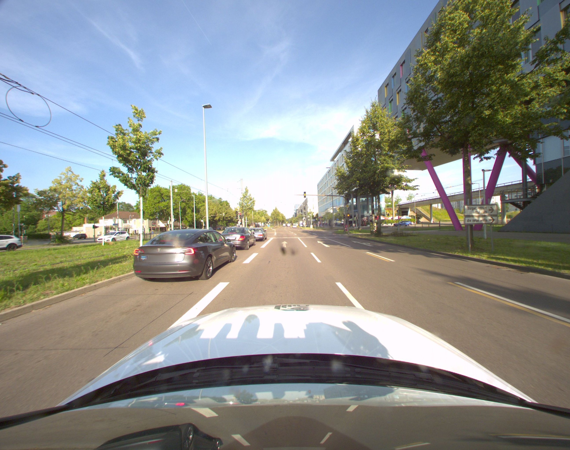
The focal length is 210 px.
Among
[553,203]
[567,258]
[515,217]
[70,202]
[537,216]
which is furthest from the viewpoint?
[70,202]

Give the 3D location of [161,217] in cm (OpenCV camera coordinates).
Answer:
(-4099, -210, 6837)

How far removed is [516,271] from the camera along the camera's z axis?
259 inches

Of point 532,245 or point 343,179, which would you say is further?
point 343,179

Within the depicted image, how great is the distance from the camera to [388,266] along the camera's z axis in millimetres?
7559

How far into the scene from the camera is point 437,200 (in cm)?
5826

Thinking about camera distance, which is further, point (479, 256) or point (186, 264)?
point (479, 256)

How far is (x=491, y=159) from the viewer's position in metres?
11.3

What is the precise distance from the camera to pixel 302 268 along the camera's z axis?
294 inches

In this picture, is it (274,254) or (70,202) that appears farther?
(70,202)

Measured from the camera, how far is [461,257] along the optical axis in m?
9.01

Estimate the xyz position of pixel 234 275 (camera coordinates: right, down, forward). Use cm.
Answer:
(-164, 156, 649)

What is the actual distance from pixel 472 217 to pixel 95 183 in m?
26.5

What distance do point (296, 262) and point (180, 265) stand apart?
446 centimetres

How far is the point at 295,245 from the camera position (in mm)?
15262

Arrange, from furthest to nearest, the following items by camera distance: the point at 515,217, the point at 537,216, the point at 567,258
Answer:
the point at 515,217 > the point at 537,216 > the point at 567,258

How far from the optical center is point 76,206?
29781 mm

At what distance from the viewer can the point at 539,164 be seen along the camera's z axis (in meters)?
18.6

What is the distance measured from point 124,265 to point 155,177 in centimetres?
343

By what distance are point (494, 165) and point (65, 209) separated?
53.8m

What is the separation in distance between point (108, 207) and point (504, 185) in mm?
60750

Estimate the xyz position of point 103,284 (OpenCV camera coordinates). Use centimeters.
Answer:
(-473, 153, 542)

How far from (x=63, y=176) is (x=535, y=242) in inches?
1963
